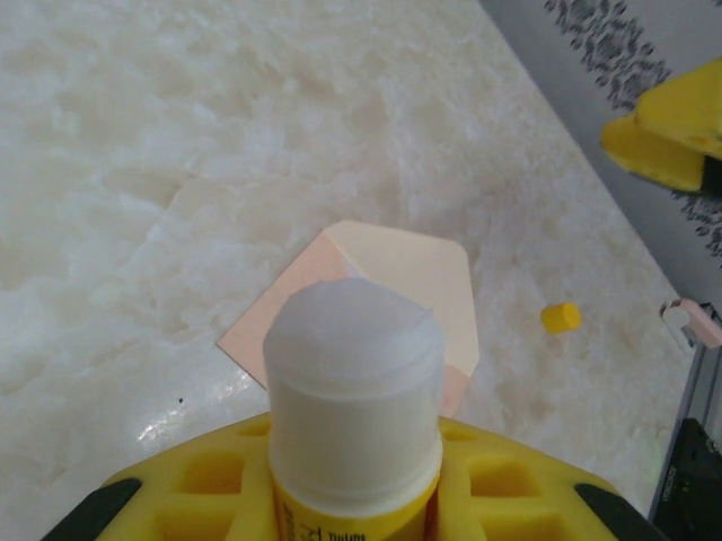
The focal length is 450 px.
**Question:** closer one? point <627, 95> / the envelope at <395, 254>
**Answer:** envelope at <395, 254>

